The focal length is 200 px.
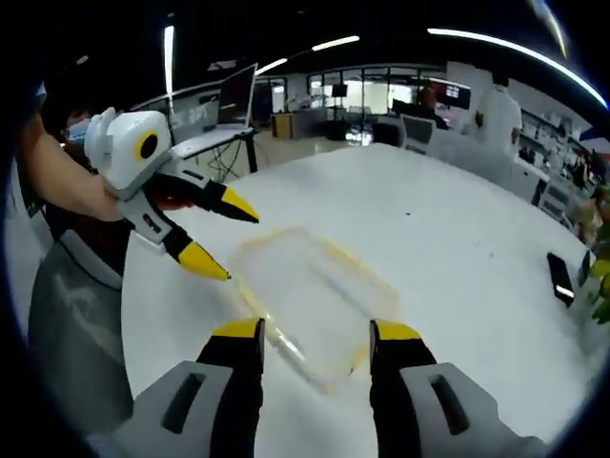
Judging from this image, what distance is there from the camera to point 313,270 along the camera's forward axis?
0.292 m

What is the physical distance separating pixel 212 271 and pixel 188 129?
617.2cm

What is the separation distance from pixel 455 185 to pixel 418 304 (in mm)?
524

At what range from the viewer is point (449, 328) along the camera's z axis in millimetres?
192

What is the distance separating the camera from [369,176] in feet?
1.926

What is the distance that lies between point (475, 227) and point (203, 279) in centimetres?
55.5

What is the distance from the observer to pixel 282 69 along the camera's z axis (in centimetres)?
436.1

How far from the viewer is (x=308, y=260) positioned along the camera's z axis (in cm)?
31.1

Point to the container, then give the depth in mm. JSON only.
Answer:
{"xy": [310, 296], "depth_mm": 255}

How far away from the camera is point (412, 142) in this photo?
1.895 meters

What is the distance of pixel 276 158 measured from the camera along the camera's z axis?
342.4 cm

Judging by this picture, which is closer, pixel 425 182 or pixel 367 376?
pixel 367 376

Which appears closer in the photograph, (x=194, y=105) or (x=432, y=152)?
(x=432, y=152)

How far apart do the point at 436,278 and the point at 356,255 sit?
0.435ft

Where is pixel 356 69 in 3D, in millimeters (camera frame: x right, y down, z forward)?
(1170, -4362, 4031)

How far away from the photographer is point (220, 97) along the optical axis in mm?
715

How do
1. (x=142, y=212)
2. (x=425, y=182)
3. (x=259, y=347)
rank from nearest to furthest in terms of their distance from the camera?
1. (x=259, y=347)
2. (x=142, y=212)
3. (x=425, y=182)

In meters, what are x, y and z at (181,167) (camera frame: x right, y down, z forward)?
(-0.145, -0.071, 0.181)
